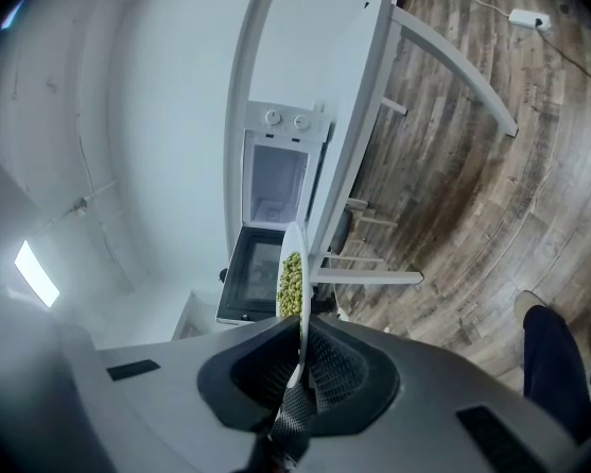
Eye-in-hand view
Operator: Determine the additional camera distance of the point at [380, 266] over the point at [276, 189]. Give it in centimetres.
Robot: 64.4 cm
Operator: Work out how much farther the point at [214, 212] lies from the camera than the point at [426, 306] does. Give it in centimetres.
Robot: 102.9 cm
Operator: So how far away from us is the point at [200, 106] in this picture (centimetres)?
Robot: 112.8 cm
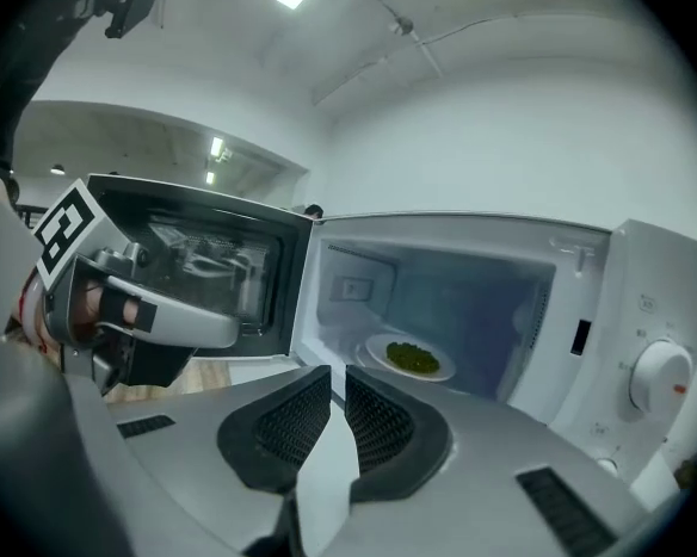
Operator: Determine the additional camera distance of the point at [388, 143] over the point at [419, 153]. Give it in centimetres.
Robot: 22.1 cm
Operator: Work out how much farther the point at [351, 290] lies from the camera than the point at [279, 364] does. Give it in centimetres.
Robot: 11.7 cm
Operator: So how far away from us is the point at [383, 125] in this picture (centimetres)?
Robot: 157.8 cm
